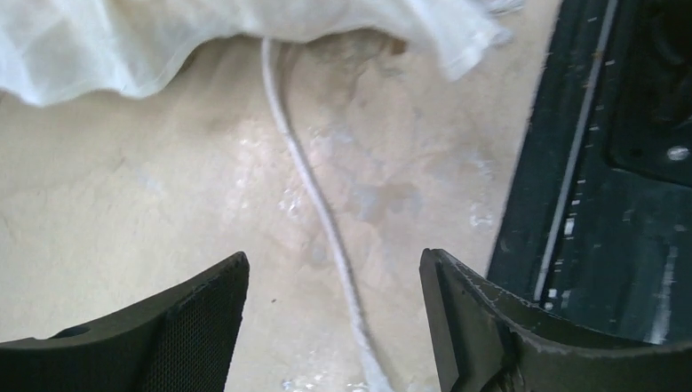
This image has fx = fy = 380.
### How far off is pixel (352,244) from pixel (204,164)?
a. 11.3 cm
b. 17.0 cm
a

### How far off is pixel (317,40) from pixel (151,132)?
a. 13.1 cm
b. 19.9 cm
a

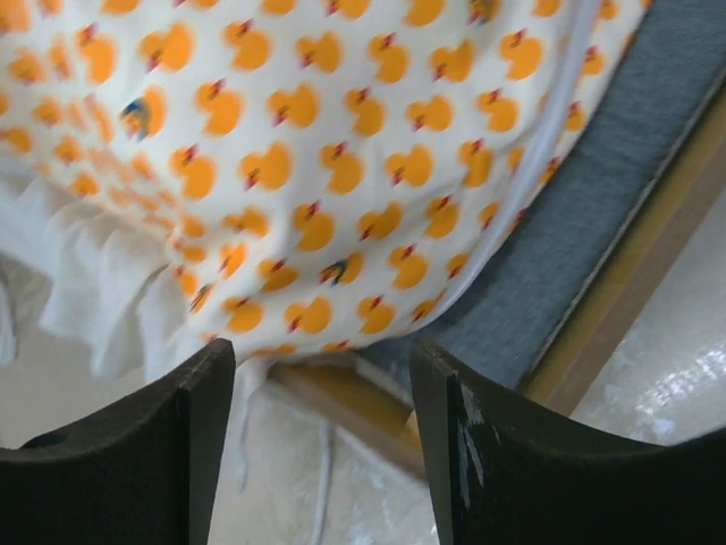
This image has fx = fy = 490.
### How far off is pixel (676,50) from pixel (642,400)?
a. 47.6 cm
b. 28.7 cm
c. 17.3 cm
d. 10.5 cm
c

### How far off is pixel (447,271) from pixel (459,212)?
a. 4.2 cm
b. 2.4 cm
b

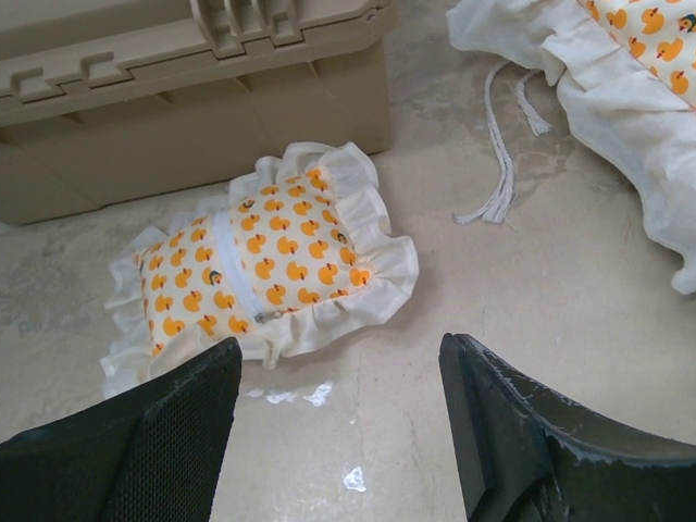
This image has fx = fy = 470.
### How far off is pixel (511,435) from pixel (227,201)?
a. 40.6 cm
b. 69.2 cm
a

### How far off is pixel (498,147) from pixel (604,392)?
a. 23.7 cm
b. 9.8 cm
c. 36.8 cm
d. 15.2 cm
a

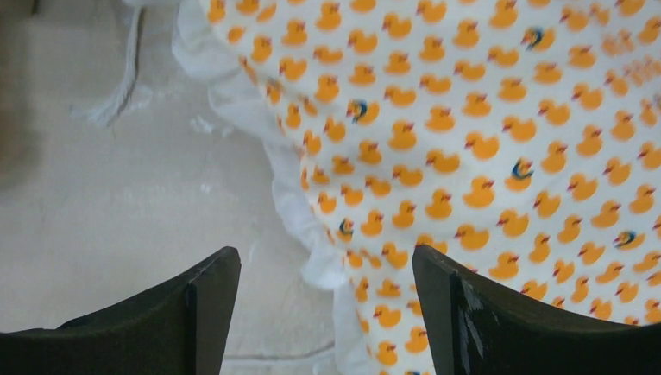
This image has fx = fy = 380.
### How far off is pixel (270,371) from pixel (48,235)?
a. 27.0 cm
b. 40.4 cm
a

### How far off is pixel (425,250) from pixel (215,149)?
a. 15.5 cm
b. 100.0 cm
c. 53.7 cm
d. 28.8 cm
d

